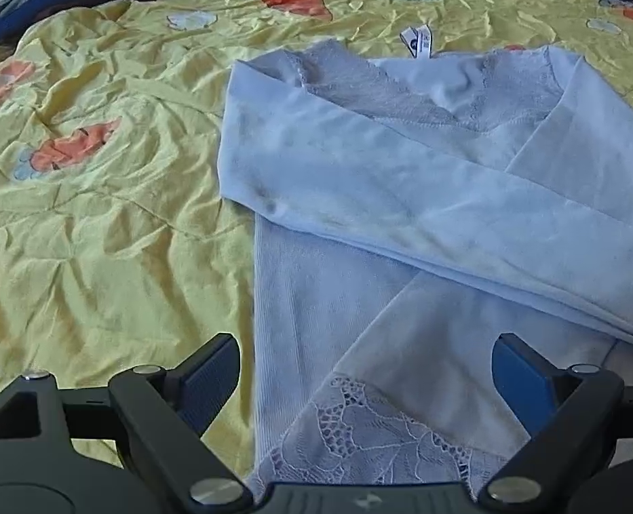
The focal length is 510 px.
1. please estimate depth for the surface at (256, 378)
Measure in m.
0.211 meters
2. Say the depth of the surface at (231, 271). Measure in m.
0.259 meters
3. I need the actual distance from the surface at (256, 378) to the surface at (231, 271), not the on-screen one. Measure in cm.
6.7 centimeters
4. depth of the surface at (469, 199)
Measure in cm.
29.6 centimeters
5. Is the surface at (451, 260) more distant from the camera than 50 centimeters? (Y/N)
N
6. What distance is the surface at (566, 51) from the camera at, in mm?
418 millimeters
